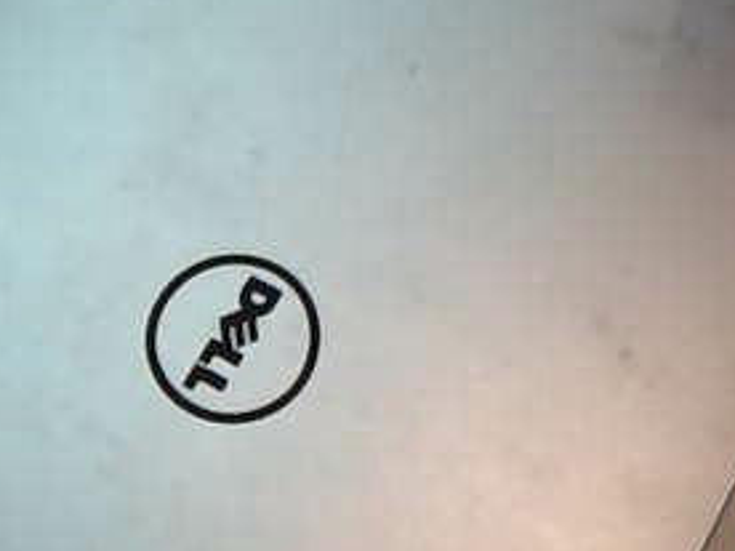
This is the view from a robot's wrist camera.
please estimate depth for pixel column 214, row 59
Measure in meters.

0.296 m.

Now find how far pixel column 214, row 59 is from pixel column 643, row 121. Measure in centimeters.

10.4 cm.

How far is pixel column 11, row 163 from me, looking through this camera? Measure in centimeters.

28.8 cm.

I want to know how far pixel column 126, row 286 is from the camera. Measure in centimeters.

27.9 cm.

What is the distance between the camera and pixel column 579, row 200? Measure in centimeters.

28.6 cm.

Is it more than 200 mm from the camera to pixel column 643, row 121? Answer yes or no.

Yes.

